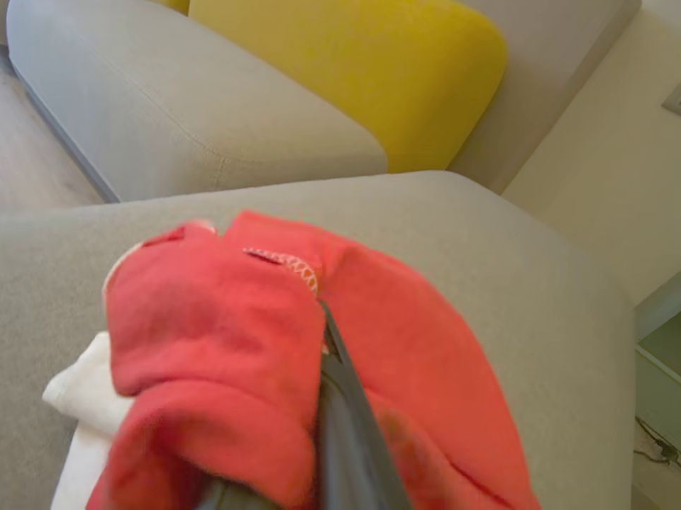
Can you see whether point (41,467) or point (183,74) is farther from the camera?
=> point (183,74)
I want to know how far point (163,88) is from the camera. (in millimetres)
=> roughly 607 mm
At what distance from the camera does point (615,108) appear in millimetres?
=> roughly 970 mm
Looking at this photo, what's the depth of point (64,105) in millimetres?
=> roughly 764 mm
